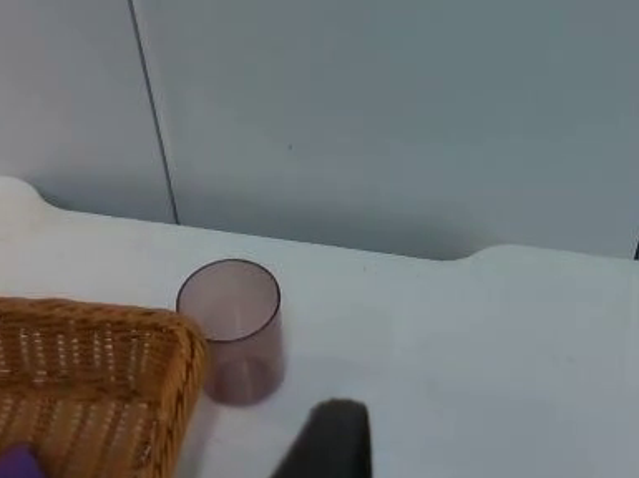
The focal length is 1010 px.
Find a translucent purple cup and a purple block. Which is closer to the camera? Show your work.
Translucent purple cup: at (229, 297), depth ≈ 70.3 cm
Purple block: at (12, 475), depth ≈ 62.7 cm
Comparison: 62.7 < 70.3
Closer to the camera: purple block
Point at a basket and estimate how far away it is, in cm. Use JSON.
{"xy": [78, 380], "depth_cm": 70.5}
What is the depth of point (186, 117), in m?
0.813
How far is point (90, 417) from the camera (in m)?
0.698
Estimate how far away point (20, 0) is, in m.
0.753
